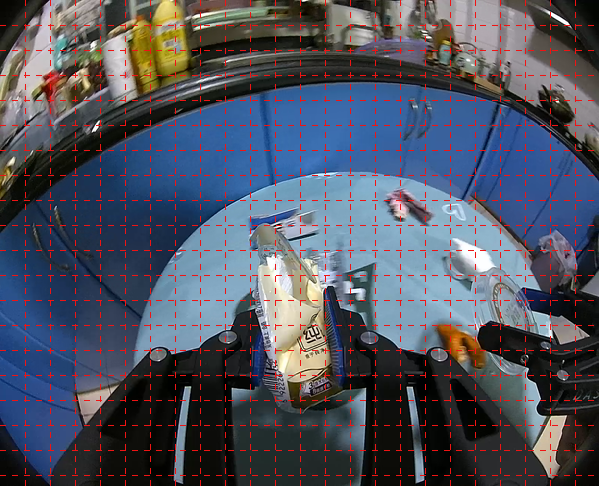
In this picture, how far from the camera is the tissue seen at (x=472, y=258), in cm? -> Looks like 21 cm.
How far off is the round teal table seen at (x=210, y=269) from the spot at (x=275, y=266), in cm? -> Estimated: 19 cm.
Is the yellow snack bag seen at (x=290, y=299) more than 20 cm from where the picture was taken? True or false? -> false
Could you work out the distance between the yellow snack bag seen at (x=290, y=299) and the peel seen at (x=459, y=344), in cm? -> It comes to 20 cm.
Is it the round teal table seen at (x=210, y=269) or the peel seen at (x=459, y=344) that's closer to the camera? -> The peel is in front.
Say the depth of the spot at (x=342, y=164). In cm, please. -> 44 cm from the camera.
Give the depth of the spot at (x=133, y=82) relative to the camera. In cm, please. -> Somewhere near 37 cm.
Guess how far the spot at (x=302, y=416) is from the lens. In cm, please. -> About 15 cm from the camera.
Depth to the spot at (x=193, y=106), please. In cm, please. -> It's about 23 cm away.
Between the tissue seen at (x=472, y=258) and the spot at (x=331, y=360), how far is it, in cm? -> It's about 23 cm.
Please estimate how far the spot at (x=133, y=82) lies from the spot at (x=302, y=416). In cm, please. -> 74 cm or so.
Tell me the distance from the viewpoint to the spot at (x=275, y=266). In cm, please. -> Roughly 9 cm from the viewpoint.
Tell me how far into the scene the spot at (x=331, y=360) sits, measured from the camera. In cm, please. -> Looks like 8 cm.
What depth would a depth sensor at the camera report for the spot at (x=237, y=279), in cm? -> Approximately 25 cm.
